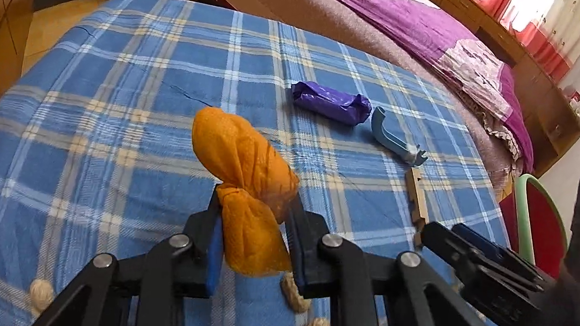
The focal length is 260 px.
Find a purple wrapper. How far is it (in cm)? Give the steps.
Pixel: (345, 108)
Opposite edges: (291, 93), (370, 113)
Apparent size = √((370 - 291)² + (113 - 93)²) = 81 px
True size ≈ 7.3 cm
Depth = focal length × true size / apparent size = 260 × 7.3 / 81 = 23.4 cm
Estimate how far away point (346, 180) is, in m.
0.193
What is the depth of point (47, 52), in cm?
18.7
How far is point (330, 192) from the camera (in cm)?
18.2
